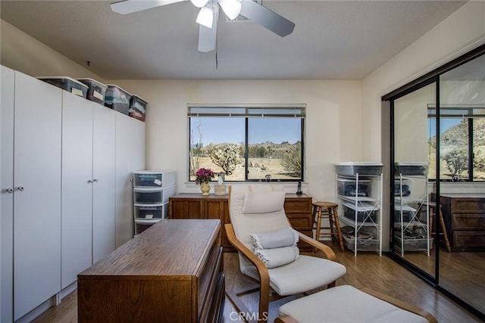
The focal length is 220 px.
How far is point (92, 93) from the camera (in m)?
2.52
